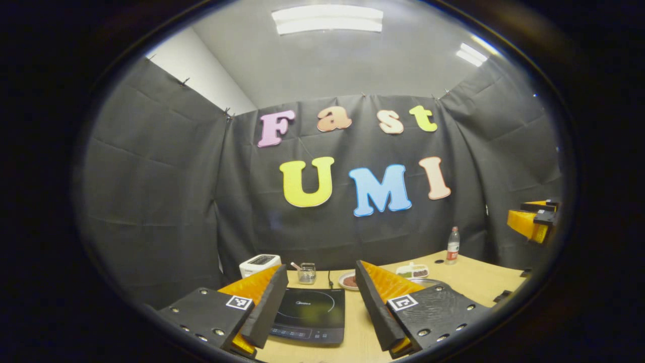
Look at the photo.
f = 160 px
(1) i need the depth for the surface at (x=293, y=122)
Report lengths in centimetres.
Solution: Around 121 centimetres.
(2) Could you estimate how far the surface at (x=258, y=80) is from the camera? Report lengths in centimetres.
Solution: Around 216 centimetres.
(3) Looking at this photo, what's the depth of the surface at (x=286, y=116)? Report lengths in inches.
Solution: Around 48 inches.
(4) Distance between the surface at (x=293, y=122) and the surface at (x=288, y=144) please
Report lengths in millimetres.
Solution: Around 254 millimetres.
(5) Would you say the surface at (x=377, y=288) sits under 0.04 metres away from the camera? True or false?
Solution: False.
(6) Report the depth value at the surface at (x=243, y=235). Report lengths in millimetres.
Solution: Around 964 millimetres.
